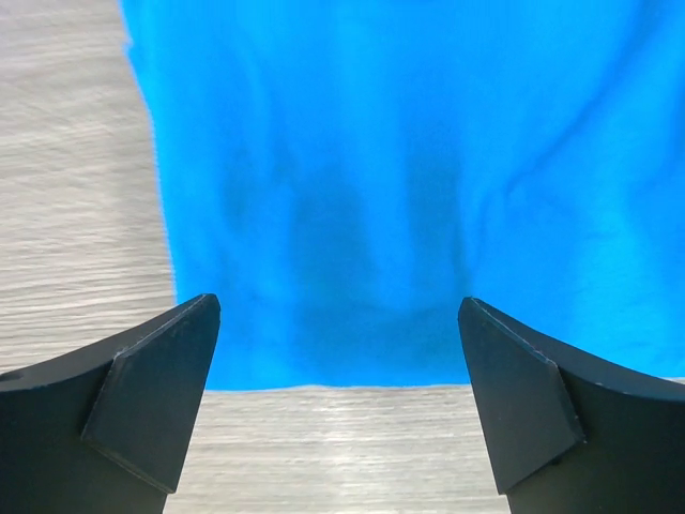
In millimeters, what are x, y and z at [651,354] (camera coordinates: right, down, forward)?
(116, 37, 156)

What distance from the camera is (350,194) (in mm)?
168

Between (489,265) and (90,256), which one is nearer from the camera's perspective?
(489,265)

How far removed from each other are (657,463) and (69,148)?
23.8 cm

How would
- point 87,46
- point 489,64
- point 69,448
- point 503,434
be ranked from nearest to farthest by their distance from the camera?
1. point 69,448
2. point 503,434
3. point 489,64
4. point 87,46

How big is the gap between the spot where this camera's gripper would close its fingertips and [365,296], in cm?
2.4

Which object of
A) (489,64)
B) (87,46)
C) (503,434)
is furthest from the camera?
(87,46)

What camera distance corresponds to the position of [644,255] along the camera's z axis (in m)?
0.15

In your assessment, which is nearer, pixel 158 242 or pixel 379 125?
pixel 379 125

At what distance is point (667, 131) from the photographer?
0.14m

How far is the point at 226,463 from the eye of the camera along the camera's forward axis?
20.4cm

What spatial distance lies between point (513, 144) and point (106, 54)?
0.18 metres

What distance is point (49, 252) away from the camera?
20.3 cm

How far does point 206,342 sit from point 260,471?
10.1 cm

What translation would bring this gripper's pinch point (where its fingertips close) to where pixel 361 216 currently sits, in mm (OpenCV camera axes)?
(10, -34, 18)

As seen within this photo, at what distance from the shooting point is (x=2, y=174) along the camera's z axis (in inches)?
7.95

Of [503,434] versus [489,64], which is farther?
[489,64]

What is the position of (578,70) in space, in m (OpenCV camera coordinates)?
(0.084, -0.067, 0.148)

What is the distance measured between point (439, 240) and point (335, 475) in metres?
0.12

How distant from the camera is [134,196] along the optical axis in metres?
0.20

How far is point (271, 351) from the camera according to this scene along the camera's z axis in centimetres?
17.6

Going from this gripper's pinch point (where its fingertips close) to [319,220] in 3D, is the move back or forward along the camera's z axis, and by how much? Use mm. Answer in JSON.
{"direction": "forward", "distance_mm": 21}

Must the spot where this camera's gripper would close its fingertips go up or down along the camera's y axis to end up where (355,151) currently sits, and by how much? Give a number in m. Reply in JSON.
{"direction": "up", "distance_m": 0.060}

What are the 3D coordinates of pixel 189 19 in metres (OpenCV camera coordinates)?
(-0.064, -0.098, 0.172)

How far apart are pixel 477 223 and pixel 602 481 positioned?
107 millimetres

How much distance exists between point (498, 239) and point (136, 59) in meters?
0.17

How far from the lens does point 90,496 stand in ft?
0.26
